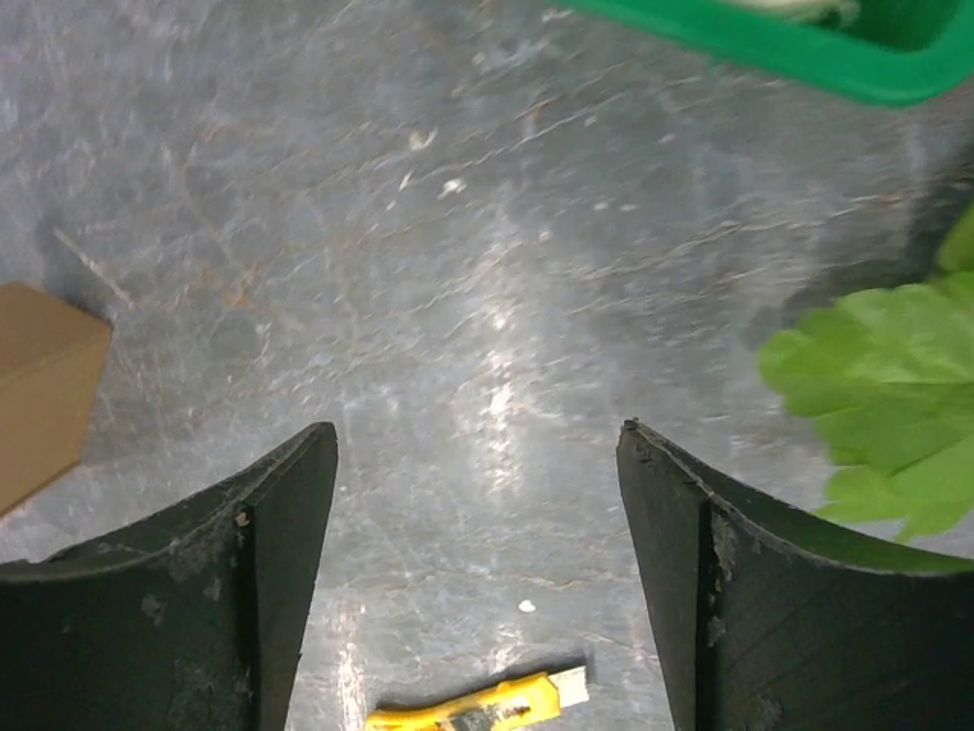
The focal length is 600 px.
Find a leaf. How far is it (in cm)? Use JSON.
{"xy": [877, 366], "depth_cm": 19.0}
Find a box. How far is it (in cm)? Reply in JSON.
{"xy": [52, 343], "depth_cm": 31.8}
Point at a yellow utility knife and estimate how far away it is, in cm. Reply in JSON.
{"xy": [515, 704], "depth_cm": 30.0}
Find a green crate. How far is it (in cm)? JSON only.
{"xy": [904, 52], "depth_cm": 14.5}
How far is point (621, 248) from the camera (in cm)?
23.9
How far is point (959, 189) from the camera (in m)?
0.197
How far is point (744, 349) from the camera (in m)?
0.232
